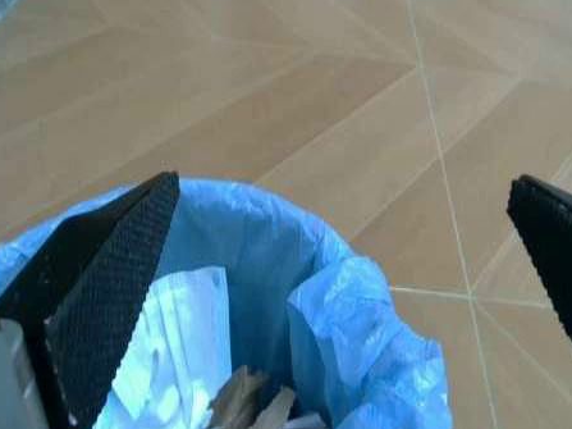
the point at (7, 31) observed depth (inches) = 30.8
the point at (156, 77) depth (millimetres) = 732
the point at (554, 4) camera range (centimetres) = 97.1
